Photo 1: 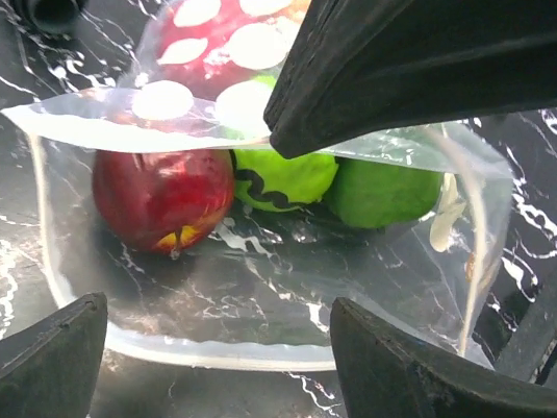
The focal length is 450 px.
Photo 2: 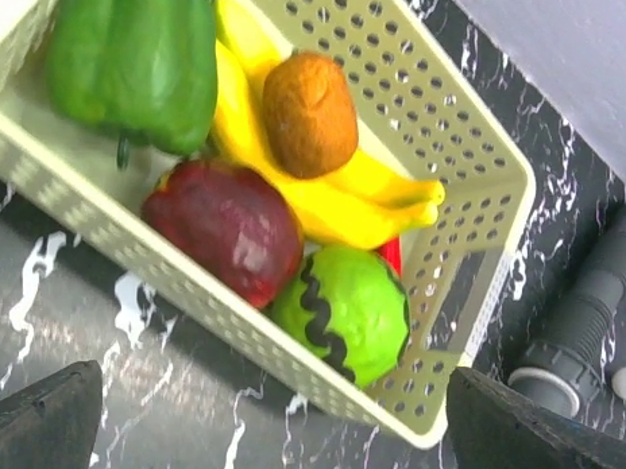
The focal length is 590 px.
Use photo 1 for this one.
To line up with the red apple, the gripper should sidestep left.
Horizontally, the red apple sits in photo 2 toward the left.
